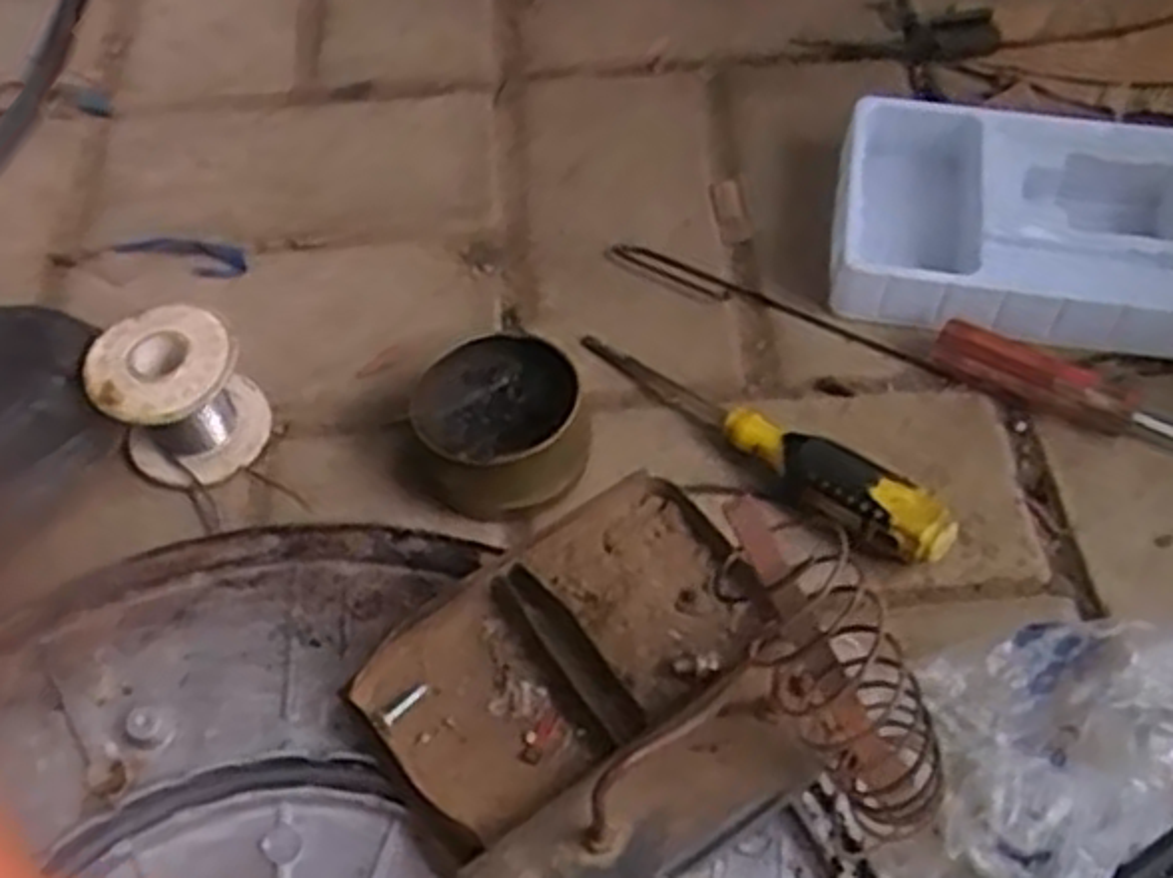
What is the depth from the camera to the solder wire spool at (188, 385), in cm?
46.2
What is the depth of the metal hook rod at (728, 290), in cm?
51.7
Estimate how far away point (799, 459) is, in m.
0.450
